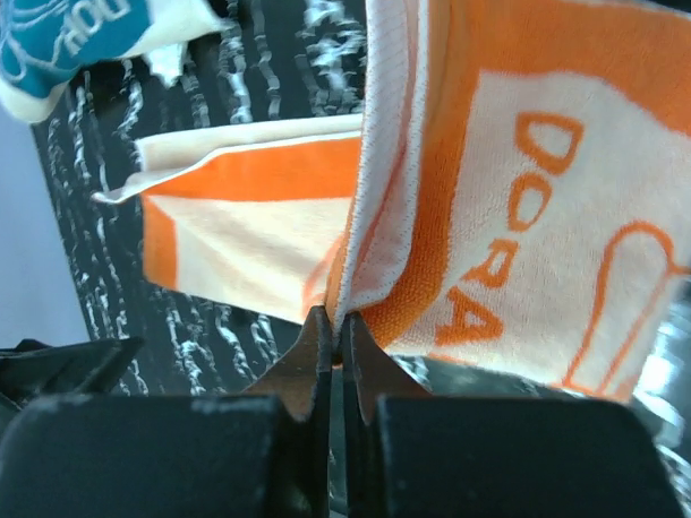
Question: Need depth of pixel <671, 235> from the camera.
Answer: Roughly 0.237m from the viewpoint.

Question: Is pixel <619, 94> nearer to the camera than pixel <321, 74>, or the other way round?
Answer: Pixel <619, 94> is nearer the lens.

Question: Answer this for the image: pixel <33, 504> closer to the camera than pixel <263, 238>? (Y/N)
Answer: Y.

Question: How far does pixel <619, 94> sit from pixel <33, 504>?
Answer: About 0.274m.

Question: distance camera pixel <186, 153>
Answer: Its depth is about 0.436m.

